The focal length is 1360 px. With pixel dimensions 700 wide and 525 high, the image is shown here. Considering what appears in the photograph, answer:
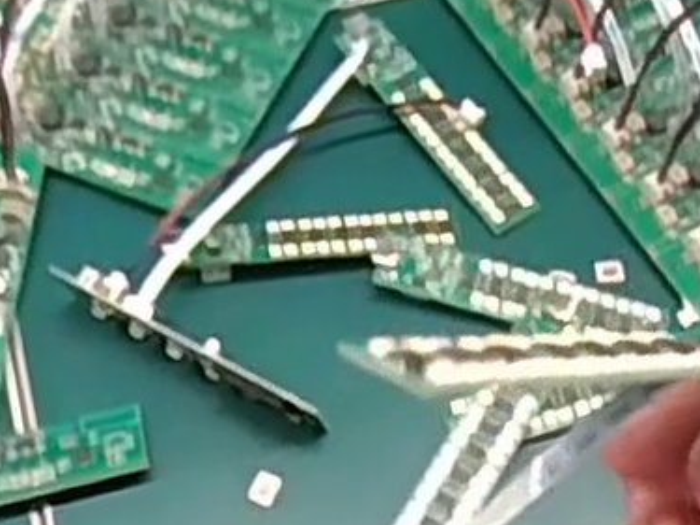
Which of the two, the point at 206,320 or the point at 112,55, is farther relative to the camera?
the point at 112,55

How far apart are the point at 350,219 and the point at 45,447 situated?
0.352 feet

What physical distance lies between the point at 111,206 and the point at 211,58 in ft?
0.197

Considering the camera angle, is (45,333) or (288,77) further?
(288,77)

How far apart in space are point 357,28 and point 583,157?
0.269ft

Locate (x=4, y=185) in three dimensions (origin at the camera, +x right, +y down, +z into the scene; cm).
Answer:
(-9.9, -2.2, 40.0)

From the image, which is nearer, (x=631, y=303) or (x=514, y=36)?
(x=631, y=303)

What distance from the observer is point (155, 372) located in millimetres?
379

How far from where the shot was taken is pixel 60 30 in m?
0.430

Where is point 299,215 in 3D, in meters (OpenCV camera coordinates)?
(-0.015, -0.014, 0.401)

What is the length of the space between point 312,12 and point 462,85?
0.179 feet

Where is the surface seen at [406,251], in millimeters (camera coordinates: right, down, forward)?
(16, -3, 388)

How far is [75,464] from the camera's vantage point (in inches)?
14.19

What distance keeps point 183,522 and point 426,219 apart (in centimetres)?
11.2

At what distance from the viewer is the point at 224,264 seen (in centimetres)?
39.0

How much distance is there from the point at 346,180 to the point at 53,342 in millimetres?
97

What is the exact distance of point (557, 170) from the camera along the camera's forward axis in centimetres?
41.0

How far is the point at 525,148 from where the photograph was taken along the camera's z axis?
41.4 centimetres

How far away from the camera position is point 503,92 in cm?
42.3

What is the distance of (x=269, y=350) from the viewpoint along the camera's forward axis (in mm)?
383

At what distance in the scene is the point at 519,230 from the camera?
1.318ft
